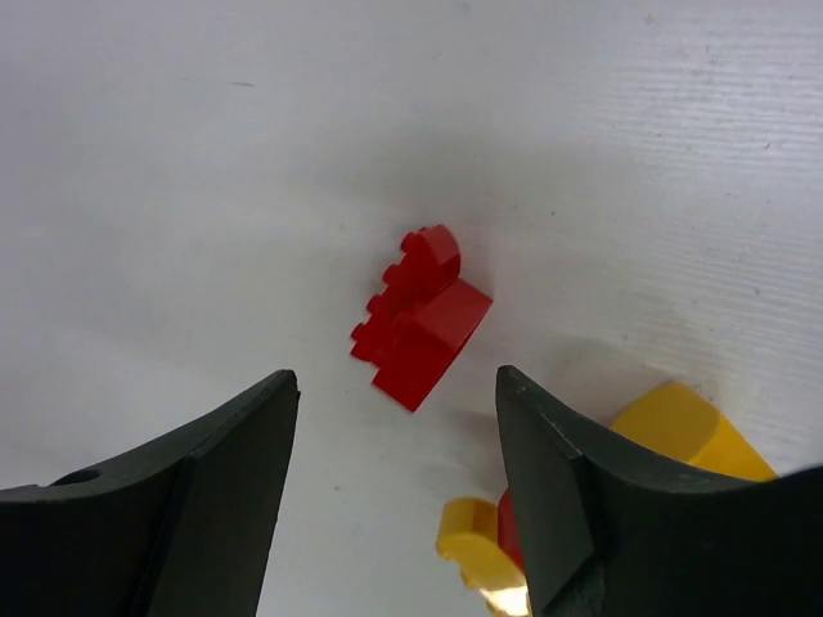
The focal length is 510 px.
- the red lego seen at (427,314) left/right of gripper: right
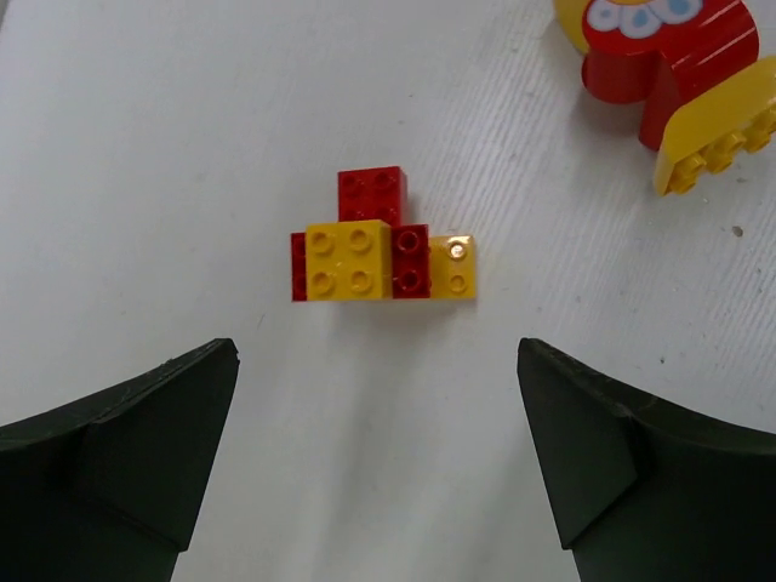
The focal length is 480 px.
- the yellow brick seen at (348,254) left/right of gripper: left
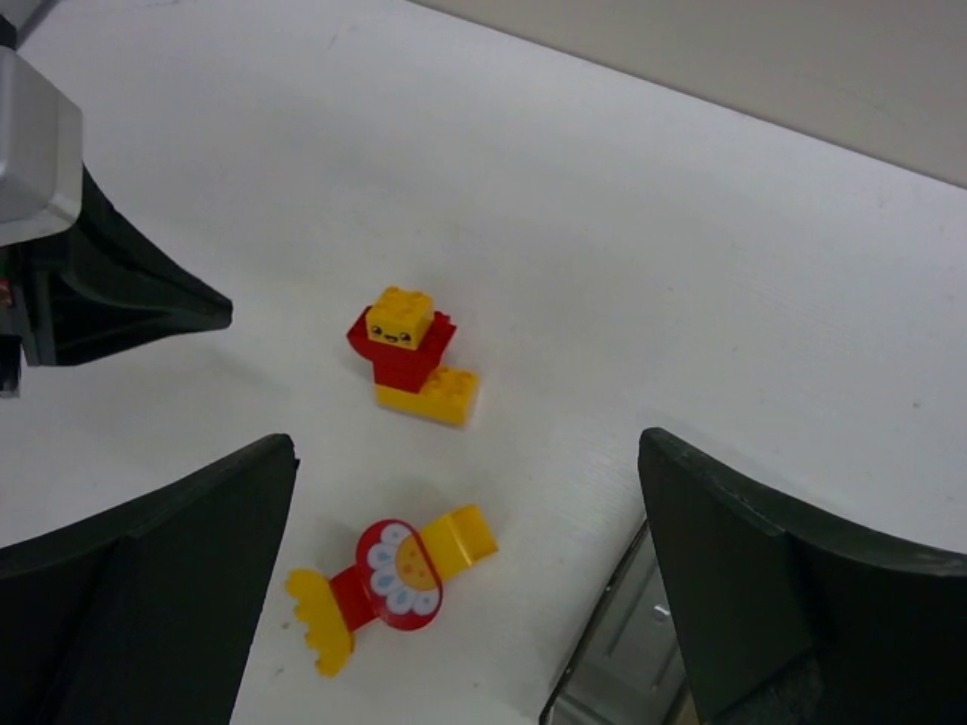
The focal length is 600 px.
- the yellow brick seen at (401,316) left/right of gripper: left
